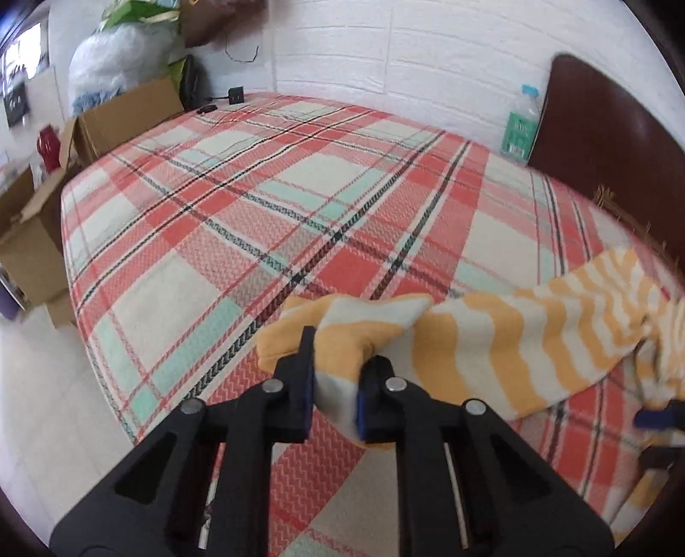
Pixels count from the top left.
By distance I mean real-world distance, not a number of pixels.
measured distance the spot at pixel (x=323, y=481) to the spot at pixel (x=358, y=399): 2.5 in
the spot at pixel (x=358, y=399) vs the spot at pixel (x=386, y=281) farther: the spot at pixel (x=386, y=281)
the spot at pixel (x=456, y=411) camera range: 2.7 in
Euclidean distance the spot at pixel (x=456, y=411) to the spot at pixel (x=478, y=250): 6.7 in
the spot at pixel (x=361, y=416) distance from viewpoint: 2.8 in
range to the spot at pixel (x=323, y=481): 3.8 in
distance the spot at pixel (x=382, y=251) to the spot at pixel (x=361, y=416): 5.7 in
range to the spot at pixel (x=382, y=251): 7.8 in
